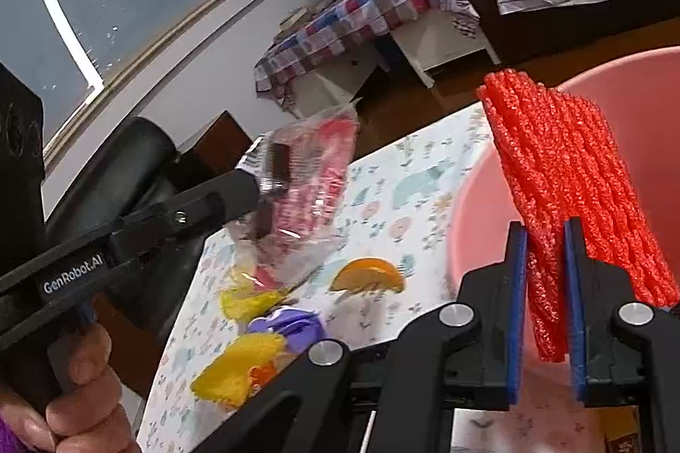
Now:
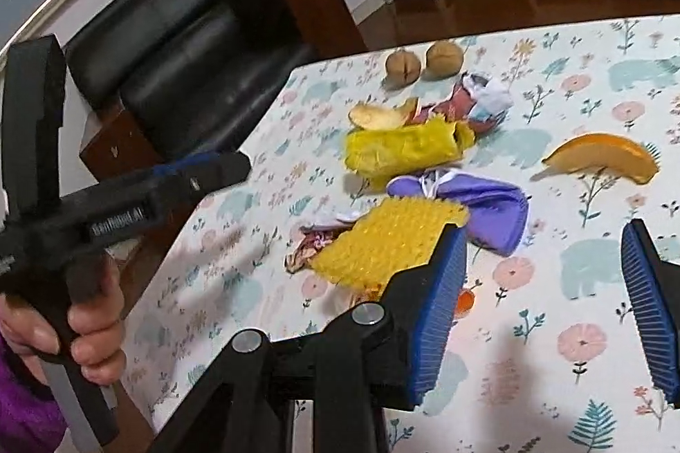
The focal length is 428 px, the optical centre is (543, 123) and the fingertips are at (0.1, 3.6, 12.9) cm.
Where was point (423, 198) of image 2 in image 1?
[261, 333]
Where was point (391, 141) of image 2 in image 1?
[241, 295]
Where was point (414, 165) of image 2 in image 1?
[261, 310]
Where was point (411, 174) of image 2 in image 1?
[261, 315]
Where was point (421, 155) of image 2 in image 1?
[258, 302]
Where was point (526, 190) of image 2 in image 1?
[332, 313]
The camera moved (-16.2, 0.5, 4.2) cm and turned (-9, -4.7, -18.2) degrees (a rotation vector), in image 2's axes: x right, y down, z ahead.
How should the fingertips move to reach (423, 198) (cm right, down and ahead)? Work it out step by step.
In image 1: (261, 333)
Lens distortion: too large to triangulate
Depth ≈ 23.7 cm
Right of the camera ≈ -6.9 cm
Down from the camera ≈ 4.3 cm
Offset = (right, down, depth) − fingertips = (-6.9, 4.3, 23.7) − (0.1, 3.6, 12.9) = (-7.0, 0.7, 10.8) cm
Would closing now pinch that exact spot? no
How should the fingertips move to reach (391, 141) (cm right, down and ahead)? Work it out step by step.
In image 1: (241, 295)
Lens distortion: too large to triangulate
Depth ≈ 27.2 cm
Right of the camera ≈ -10.1 cm
Down from the camera ≈ 1.2 cm
Offset = (right, down, depth) − fingertips = (-10.1, 1.2, 27.2) − (0.1, 3.6, 12.9) = (-10.2, -2.4, 14.3) cm
Would closing now pinch that exact spot? no
